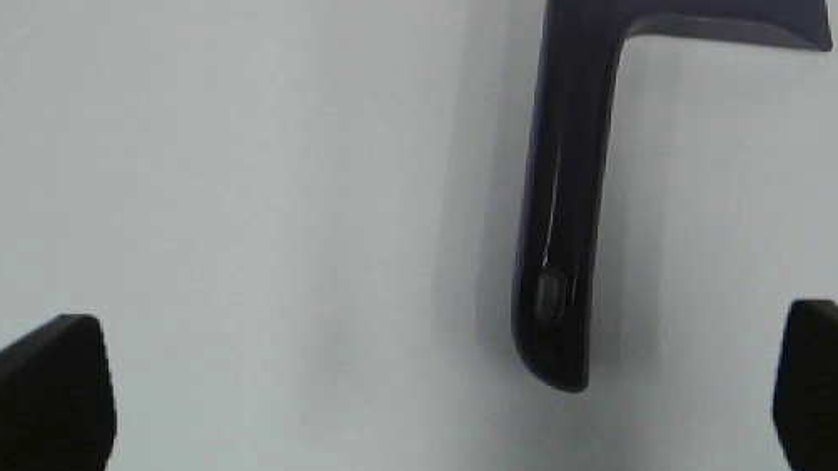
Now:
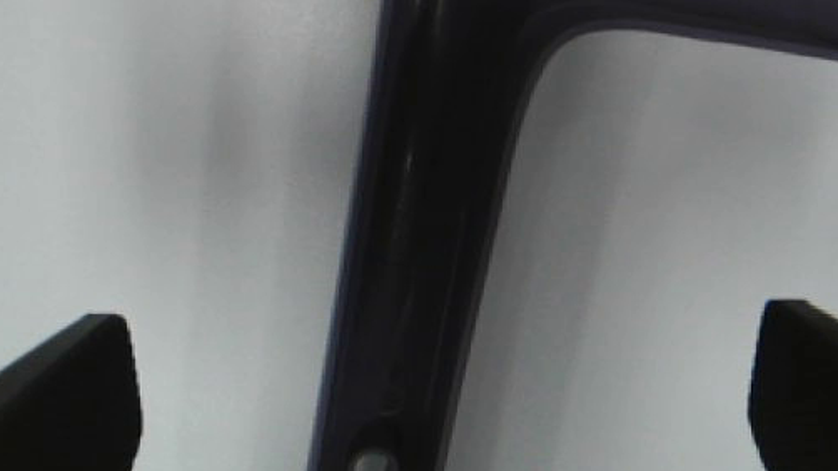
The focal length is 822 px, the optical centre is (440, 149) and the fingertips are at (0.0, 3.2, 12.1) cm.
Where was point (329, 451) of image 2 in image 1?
[526, 273]
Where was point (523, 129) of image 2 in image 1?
[615, 91]
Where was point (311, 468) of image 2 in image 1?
[516, 282]
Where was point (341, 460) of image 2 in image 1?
[533, 278]
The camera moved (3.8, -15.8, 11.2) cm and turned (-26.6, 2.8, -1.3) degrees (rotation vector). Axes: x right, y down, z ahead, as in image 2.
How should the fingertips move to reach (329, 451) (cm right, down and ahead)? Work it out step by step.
Same point in image 1: (526, 273)
Lens distortion: small
Corrected for the turn = (526, 273) rotated by (26.6, -2.8, 1.3) degrees = (489, -117)
Shift in y = -117 - 451 = -568 px
Pixels from centre = -117 - 149 = -266 px
Depth = (focal length * move down - pixels from centre * move ahead) / shift = (822 * (-15.8) - (-266) * 11.2) / (-568) = (-12987.6 - (-2979.2)) / (-568) = -10008.4 / (-568) = 17.6 cm
Right of the camera = (x - centre x) * depth / focal length = (329 - 440) * 17.6 / 822 = -2.4 cm
Down from the camera = (y - centre y) * depth / focal length = (451 - 149) * 17.6 / 822 = 6.5 cm
From the fingertips = (right, down, depth) - fingertips = (-2.4, 6.5, 17.6) - (0.0, 3.2, 12.1) = (-2.4, 3.3, 5.5) cm
If I closed now, would that point be between the fingertips? no
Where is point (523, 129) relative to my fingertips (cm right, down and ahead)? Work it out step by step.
Same point in image 1: (615, 91)
Lens distortion: small
Corrected for the turn = (615, 91) rotated by (26.6, -2.8, 1.3) degrees = (603, -330)
Shift in y = -330 - 129 = -459 px
Pixels from centre = -330 - 149 = -479 px
Depth = (focal length * move down - pixels from centre * move ahead) / shift = (822 * (-15.8) - (-479) * 11.2) / (-459) = (-12987.6 - (-5364.8)) / (-459) = -7622.8 / (-459) = 16.6 cm
Right of the camera = (x - centre x) * depth / focal length = (523 - 440) * 16.6 / 822 = 1.7 cm
Down from the camera = (y - centre y) * depth / focal length = (129 - 149) * 16.6 / 822 = -0.4 cm
From the fingertips = (right, down, depth) - fingertips = (1.7, -0.4, 16.6) - (0.0, 3.2, 12.1) = (1.7, -3.6, 4.5) cm
If I closed now, would that point be between the fingertips? no
